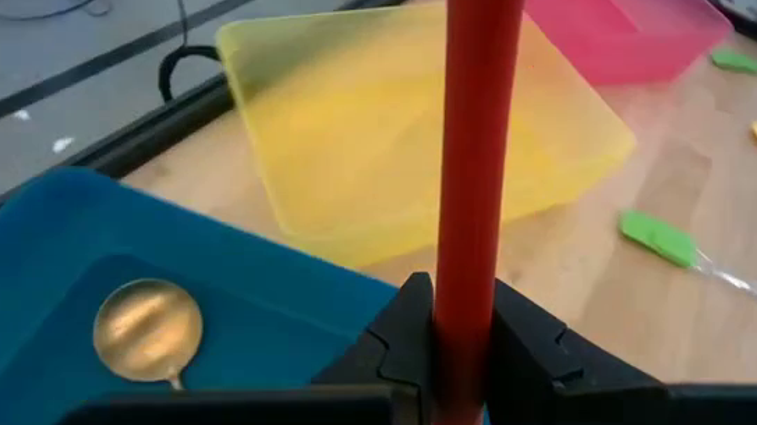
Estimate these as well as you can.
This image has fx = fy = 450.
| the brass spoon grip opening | 2.1 in |
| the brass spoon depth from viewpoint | 9.3 in |
